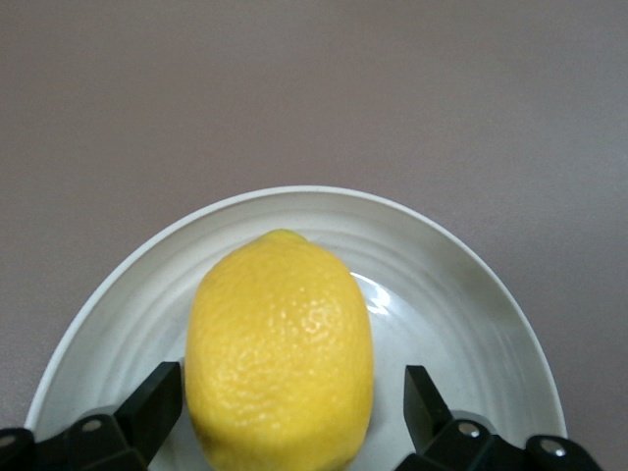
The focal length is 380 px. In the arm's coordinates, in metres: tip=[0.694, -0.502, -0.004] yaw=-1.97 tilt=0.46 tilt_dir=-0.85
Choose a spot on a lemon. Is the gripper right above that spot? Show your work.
Lemon: pixel (280, 344)
Where the gripper would land: (293, 383)
Error right in the picture ≈ -0.013 m
Error up in the picture ≈ 0.013 m
Picture right, in the arm's axes = (cos(yaw), sin(yaw)) = (cos(-1.97), sin(-1.97)) = (-0.389, -0.921)
Picture up, in the arm's axes = (-sin(yaw), cos(yaw)) = (0.921, -0.389)
Move = error right * picture right + error up * picture up = -0.013 * (-0.389, -0.921) + 0.013 * (0.921, -0.389) = (0.017, 0.007) m
New position = tip + move = (0.694, -0.502) + (0.017, 0.007) = (0.711, -0.495) m
Length of the move = sqrt(0.017^2 + 0.007^2) = 0.018 m
Lined up (within 0.02 m)? 0.018 < 0.02, so yes
